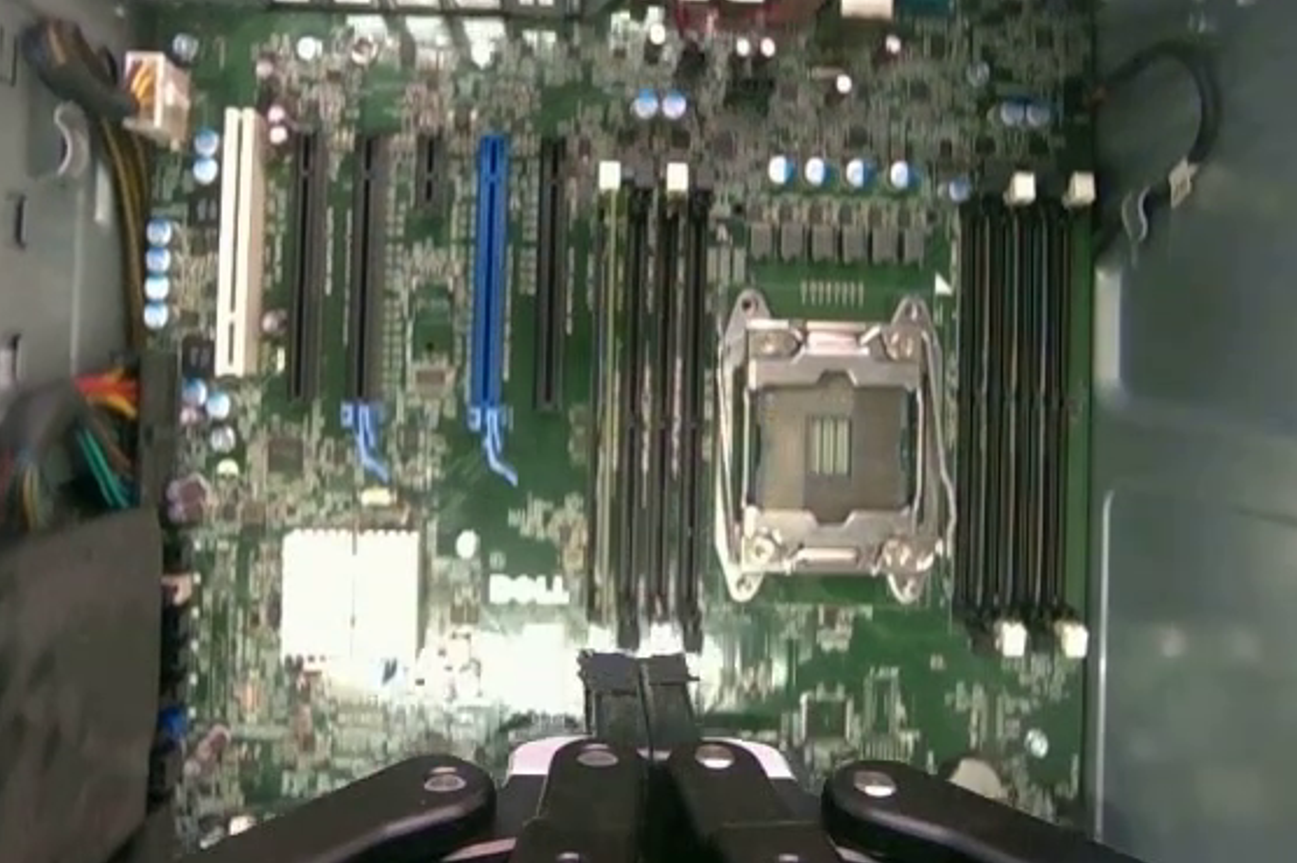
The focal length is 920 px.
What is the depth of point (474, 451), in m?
0.311
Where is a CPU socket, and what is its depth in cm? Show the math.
Pixel: (829, 414)
Endpoints: (829, 573), (832, 322)
Span in the image = √((832 − 829)² + (573 − 322)²) = 251 px
True span ≈ 8.5 cm
Depth = focal length × true span / span in the image = 920 × 8.5 / 251 = 31.2 cm
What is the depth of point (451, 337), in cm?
31.3
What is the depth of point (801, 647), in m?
0.313
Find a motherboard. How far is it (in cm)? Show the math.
Pixel: (621, 332)
Endpoints: (146, 419), (1085, 393)
Span in the image = √((1085 − 146)² + (419 − 393)²) = 939 px
True span ≈ 31.5 cm
Depth = focal length × true span / span in the image = 920 × 31.5 / 939 = 30.9 cm
